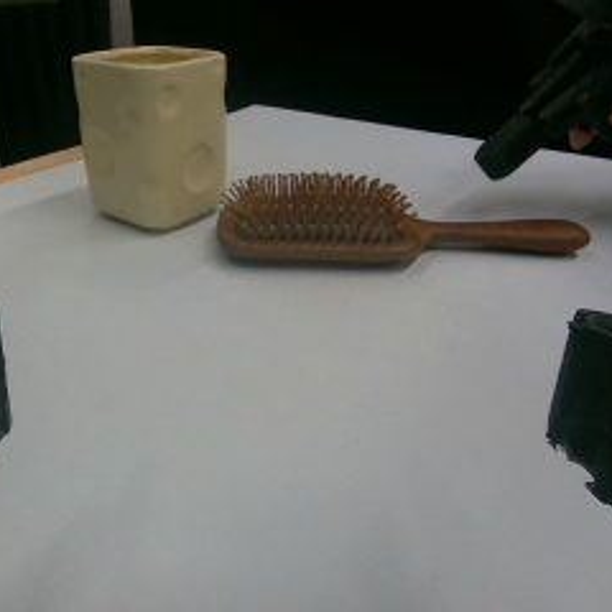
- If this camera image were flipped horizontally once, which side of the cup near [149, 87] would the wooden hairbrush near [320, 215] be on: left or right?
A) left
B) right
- A) left
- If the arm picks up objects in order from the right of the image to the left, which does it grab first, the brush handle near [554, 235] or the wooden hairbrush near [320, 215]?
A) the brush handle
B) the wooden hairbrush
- A) the brush handle
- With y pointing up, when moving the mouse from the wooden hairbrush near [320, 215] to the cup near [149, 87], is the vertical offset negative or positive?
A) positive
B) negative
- A) positive
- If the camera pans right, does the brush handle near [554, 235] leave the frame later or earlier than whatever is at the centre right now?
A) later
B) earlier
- A) later
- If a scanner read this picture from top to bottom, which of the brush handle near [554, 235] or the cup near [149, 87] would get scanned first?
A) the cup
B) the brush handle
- A) the cup
